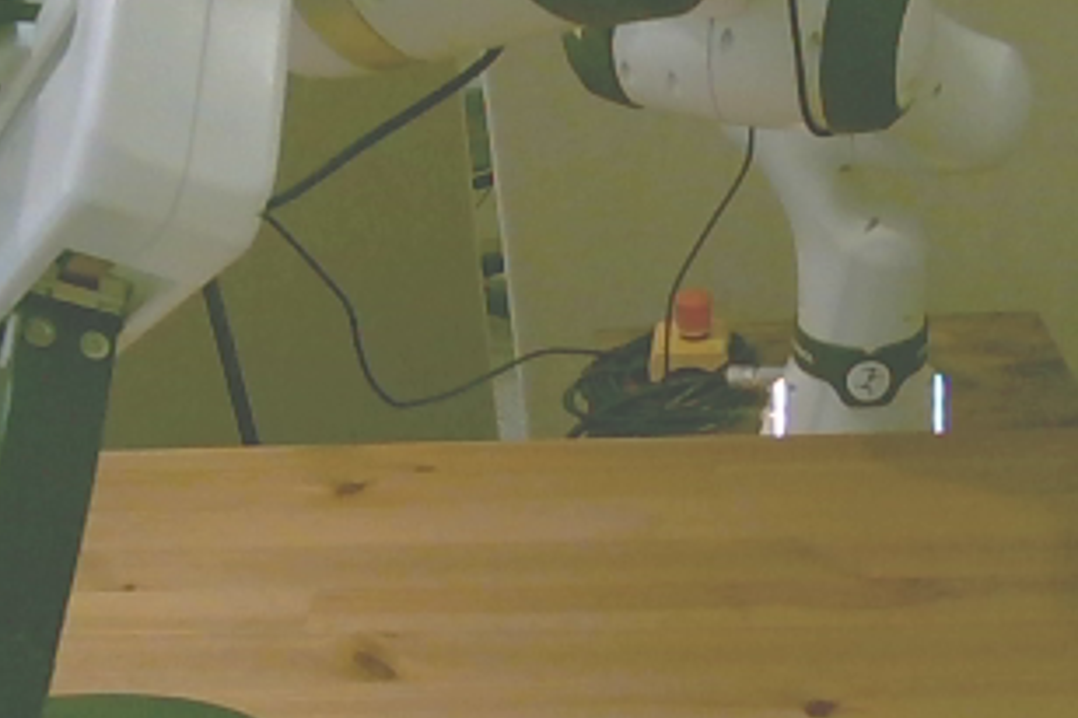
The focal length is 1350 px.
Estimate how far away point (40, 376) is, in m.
0.297
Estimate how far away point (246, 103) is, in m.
0.250
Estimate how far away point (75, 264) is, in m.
0.293
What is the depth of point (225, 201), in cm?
24.8
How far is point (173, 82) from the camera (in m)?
0.242
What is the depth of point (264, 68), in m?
0.254
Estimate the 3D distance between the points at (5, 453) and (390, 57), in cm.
19.8
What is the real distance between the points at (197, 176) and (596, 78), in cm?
59.7
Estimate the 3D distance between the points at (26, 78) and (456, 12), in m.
0.131
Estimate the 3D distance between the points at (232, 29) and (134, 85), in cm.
2.4
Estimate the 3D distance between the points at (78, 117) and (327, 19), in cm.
18.7
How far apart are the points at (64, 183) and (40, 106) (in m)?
0.047
